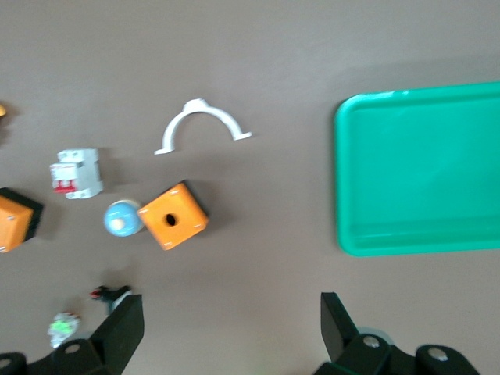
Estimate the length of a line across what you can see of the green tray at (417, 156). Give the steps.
Physical span ≈ 26.4 cm
Opposite edges: (416, 89), (421, 252)
Apparent span = √((421 - 416)² + (252 - 89)²) = 163 px
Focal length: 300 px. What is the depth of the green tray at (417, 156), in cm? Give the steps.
Distance from the camera = focal length · physical span / apparent span = 300 · 26.4 / 163 = 48.6 cm
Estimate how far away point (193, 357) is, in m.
0.607
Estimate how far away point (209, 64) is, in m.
0.465
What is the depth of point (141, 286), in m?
0.568
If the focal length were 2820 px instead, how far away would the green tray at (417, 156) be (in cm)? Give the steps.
Distance from the camera = focal length · physical span / apparent span = 2820 · 26.4 / 163 = 456.7 cm
